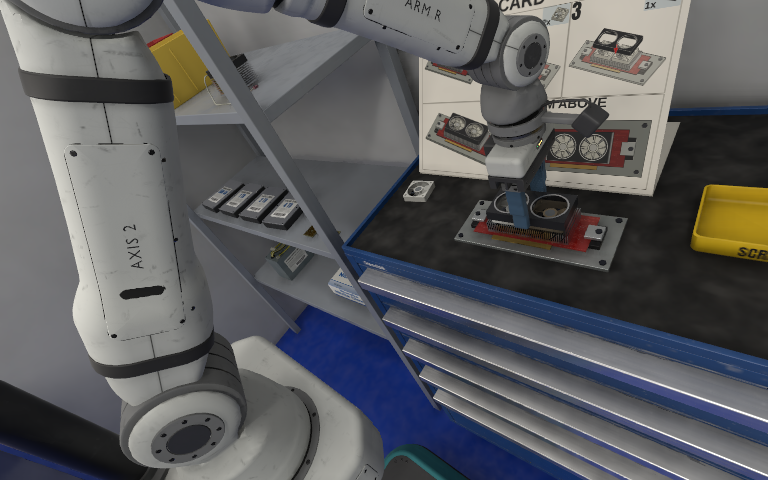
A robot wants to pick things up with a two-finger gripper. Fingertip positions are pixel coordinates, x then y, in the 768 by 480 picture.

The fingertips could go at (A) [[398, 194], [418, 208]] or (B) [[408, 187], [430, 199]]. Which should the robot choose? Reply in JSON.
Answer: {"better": "B", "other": "slips"}

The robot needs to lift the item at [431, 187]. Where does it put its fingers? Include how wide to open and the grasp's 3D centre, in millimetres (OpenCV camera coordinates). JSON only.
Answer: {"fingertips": [[417, 207], [429, 179]], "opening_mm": 86, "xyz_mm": [79, -95, 768]}

